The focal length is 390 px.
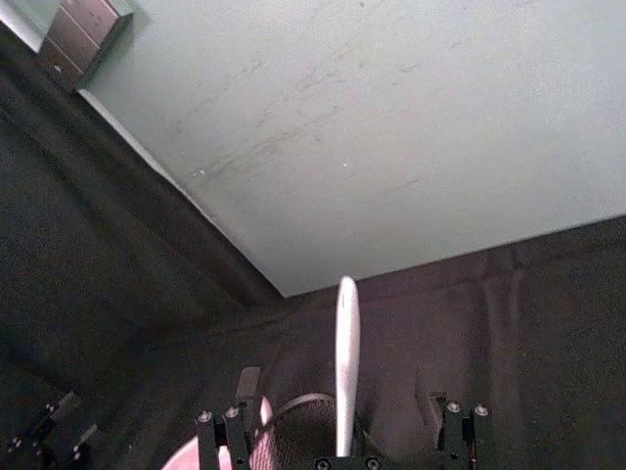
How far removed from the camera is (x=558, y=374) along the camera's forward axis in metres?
0.265

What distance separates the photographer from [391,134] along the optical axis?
2.237 ft

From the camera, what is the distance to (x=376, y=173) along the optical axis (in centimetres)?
74.5

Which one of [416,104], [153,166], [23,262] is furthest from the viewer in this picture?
[153,166]

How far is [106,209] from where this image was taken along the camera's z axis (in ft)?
2.923

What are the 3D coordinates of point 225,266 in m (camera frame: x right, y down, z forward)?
(-0.228, 0.082, 1.009)

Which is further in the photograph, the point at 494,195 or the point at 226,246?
the point at 226,246

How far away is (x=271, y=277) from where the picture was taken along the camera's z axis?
107.6 centimetres

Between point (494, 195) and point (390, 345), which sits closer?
point (390, 345)

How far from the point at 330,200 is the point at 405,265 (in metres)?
0.232

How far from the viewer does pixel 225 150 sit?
83.2 cm

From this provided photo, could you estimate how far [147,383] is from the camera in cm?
66.5

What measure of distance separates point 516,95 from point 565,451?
19.99 inches

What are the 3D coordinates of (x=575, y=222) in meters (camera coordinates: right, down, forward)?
(0.468, -0.023, 0.679)

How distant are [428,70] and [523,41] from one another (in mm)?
130

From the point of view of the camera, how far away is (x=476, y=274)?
37.0 centimetres

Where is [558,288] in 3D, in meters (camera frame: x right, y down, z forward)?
(0.199, 0.043, 0.309)

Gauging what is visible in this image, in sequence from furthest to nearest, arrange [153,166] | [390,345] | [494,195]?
[153,166]
[494,195]
[390,345]

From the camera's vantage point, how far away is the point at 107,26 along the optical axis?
68.2 centimetres

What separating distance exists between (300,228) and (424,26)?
496 millimetres

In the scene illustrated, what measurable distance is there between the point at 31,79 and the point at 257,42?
517mm

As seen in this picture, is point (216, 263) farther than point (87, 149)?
Yes

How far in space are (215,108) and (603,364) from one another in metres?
0.729
